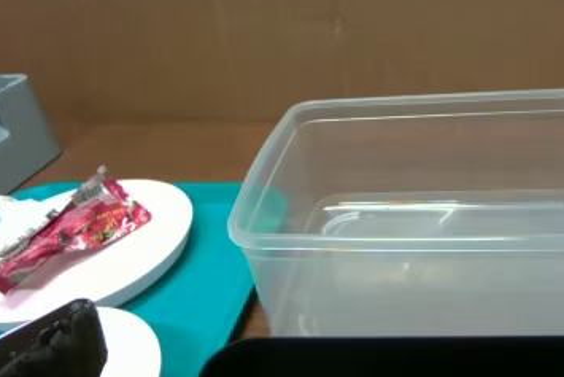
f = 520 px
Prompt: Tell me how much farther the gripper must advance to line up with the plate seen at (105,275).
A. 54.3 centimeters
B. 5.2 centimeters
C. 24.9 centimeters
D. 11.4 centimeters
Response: C

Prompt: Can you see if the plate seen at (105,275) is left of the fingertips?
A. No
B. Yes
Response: B

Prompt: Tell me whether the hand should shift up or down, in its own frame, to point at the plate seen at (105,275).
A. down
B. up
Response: A

